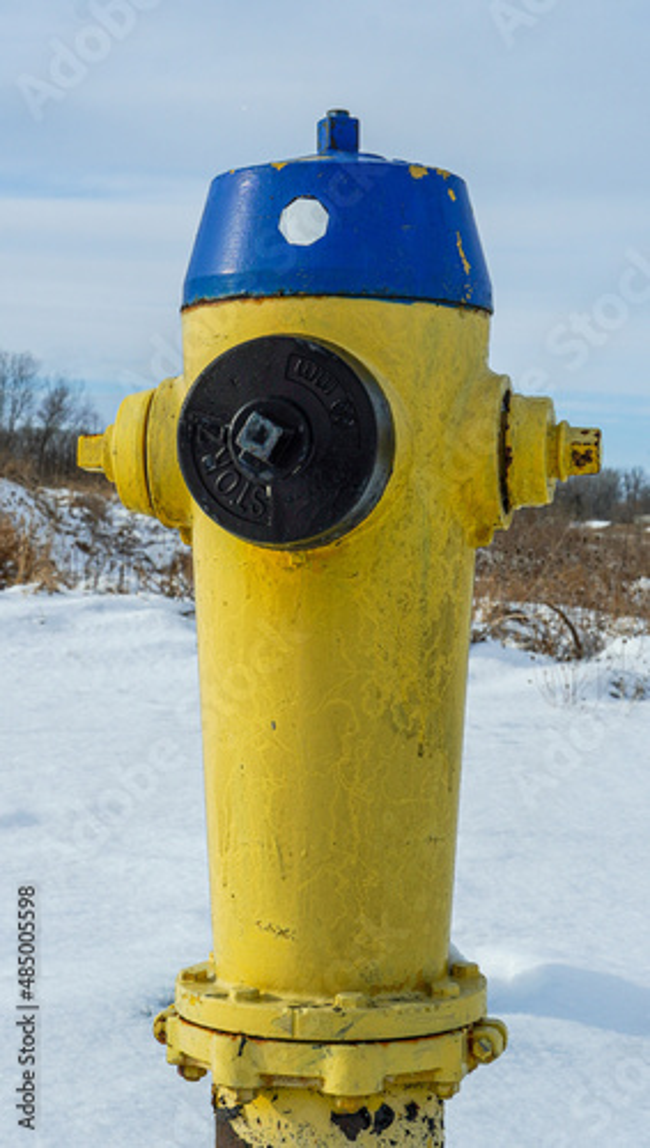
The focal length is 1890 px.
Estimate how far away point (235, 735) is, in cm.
142.2
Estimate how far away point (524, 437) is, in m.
1.431
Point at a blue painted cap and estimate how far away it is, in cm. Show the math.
Location: (338, 230)
Edges: (200, 228), (476, 233)
Apparent span = √((476 - 200)² + (233 - 228)²) = 276 px
True span ≈ 20.7 cm
Depth = focal length · true span / apparent span = 1890 · 20.7 / 276 = 141.8 cm
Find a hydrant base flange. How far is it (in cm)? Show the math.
Location: (329, 1057)
Edges: (168, 1057), (494, 1057)
Apparent span = 494 - 168 = 326 px
True span ≈ 24.0 cm
Depth = focal length · true span / apparent span = 1890 · 24.0 / 326 = 139.1 cm
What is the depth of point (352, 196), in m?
1.410
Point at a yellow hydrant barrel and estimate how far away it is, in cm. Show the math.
Location: (338, 625)
Edges: (329, 1139), (338, 111)
Apparent span = √((338 - 329)² + (1139 - 111)²) = 1028 px
True span ≈ 76.7 cm
Depth = focal length · true span / apparent span = 1890 · 76.7 / 1028 = 141.0 cm
